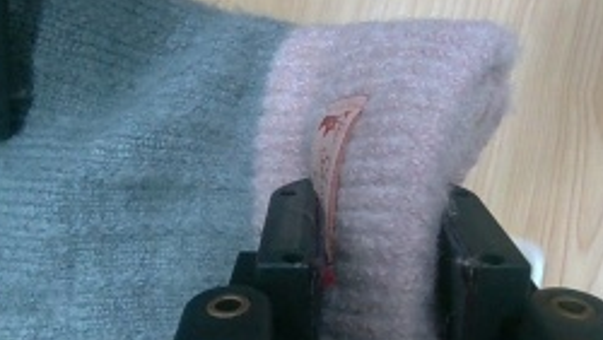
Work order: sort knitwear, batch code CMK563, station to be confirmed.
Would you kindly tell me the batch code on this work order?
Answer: The batch code is CMK563.
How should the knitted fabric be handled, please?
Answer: Gently, without snagging or stretching it.
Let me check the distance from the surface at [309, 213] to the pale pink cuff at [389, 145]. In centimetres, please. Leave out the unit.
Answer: 1.9
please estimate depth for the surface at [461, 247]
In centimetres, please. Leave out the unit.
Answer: 7.8
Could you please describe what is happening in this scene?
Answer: A black gripper has its two jaws on either side of the pale pink band of a soft knitted item, with a small tag visible on the band. The rest of the knit is grey-blue, and it lies over a light wood-grain surface.
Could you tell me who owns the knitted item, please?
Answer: I'm afraid the photo can't tell me who owns it.
